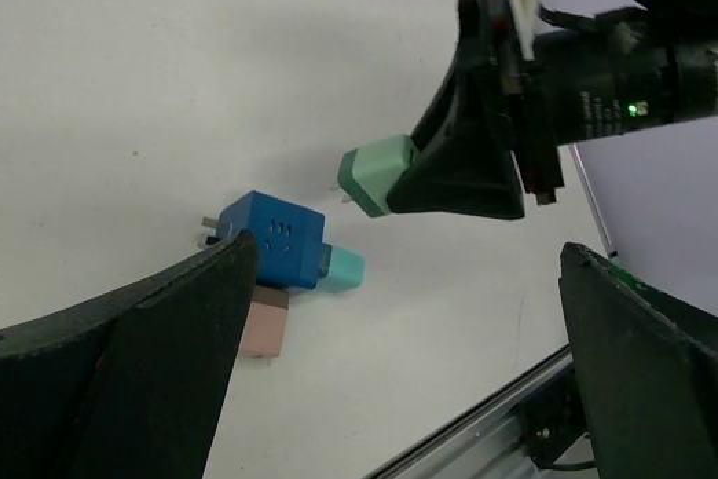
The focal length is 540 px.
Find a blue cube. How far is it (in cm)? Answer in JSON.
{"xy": [286, 230], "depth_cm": 37.6}
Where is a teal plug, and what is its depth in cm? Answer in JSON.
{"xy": [372, 168], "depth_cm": 30.5}
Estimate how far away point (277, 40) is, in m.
0.50
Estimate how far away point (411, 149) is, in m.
0.30
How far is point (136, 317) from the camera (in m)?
0.09
